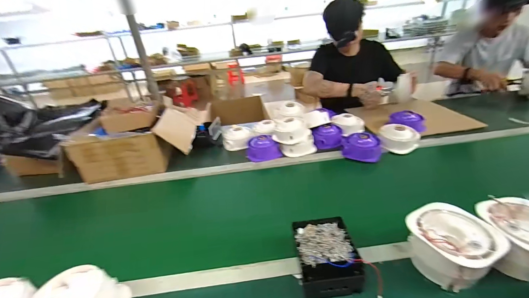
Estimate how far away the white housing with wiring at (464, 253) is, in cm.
47.3
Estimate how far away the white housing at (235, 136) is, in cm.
106.1
